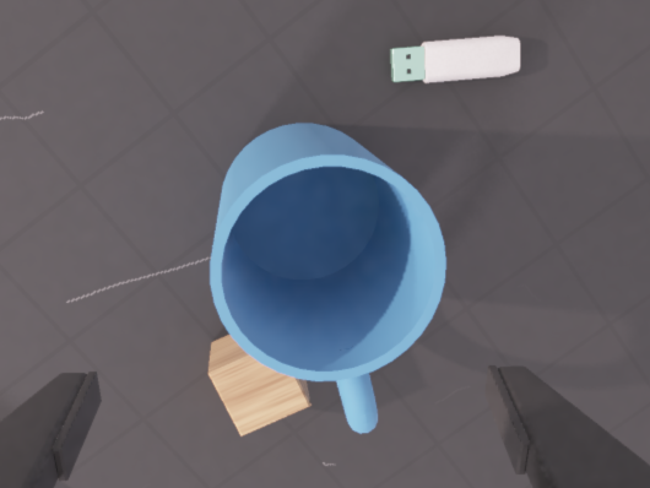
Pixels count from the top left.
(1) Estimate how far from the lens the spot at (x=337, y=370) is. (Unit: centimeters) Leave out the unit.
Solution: 19
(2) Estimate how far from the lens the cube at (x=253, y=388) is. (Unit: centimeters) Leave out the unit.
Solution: 25
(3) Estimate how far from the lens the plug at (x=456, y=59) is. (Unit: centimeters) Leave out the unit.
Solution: 25
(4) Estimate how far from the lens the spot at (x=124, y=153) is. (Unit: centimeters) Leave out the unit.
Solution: 25
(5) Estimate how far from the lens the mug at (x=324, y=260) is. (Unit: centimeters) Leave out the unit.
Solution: 27
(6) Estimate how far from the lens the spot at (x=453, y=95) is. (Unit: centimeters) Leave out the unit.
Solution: 26
